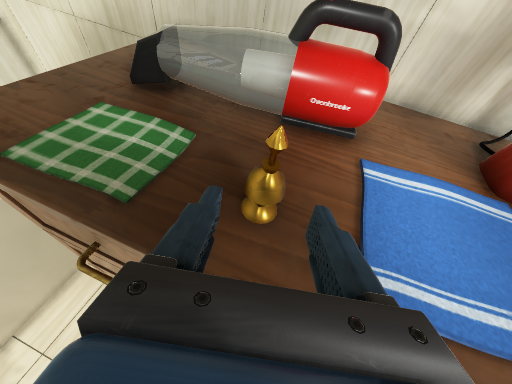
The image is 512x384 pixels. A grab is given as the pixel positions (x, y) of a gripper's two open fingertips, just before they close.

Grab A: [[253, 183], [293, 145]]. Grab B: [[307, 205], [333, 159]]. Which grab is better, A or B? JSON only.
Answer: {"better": "A", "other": "misses"}

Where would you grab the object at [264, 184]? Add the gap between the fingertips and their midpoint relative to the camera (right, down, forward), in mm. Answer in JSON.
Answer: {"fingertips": [[235, 146], [310, 175]], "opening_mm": 64, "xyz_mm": [13, -25, 165]}

